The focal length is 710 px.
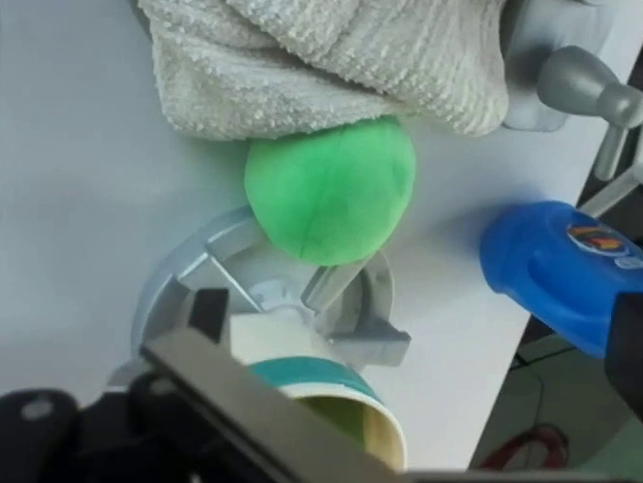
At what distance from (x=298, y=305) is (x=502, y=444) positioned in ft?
5.856

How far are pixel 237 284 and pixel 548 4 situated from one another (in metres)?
0.178

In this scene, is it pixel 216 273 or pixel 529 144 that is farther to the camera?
pixel 529 144

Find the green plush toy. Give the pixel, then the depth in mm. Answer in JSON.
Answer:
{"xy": [332, 191], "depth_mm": 256}

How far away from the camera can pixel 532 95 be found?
32.7 centimetres

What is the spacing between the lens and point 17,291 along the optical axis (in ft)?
0.920

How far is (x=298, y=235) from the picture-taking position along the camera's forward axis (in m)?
0.265

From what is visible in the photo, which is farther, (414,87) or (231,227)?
(231,227)

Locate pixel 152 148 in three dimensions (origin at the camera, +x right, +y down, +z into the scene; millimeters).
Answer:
(-66, -36, 274)

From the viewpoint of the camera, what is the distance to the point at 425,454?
18.19 inches

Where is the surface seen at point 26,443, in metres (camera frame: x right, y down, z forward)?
(-0.039, 0.027, 0.093)

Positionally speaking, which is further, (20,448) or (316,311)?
(316,311)

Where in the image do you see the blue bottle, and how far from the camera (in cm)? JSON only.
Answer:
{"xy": [563, 265], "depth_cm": 33.7}

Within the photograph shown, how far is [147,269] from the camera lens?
0.987ft

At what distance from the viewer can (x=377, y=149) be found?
0.258 m

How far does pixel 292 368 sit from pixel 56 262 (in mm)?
105

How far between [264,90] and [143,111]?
0.059 meters

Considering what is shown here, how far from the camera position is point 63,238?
0.909 feet

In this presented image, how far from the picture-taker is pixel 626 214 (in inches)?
94.00
